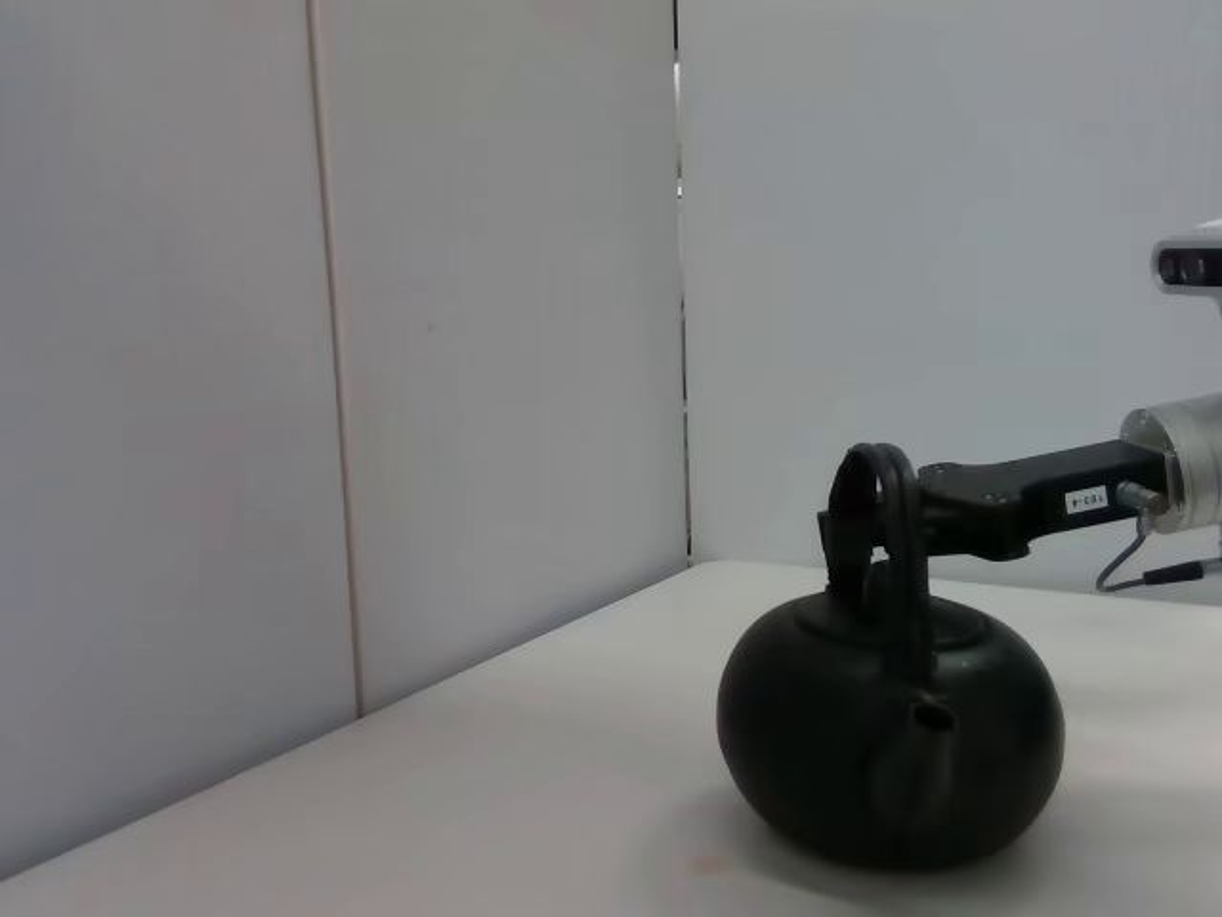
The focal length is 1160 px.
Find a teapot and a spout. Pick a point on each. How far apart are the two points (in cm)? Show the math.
Teapot: at (892, 725), depth ≈ 41.5 cm
Spout: at (913, 768), depth ≈ 41.6 cm
Gap across the image ≈ 1.8 cm
Depth gap = 41.6 - 41.5 = 0.1 cm
Distance = √(gap across the image² + depth gap²) = √(1.8² + 0.1²) = 1.8 cm
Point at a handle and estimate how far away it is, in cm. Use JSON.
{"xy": [875, 476], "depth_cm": 44.4}
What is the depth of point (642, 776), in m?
0.544
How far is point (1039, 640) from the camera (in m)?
0.724
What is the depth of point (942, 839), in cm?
42.7
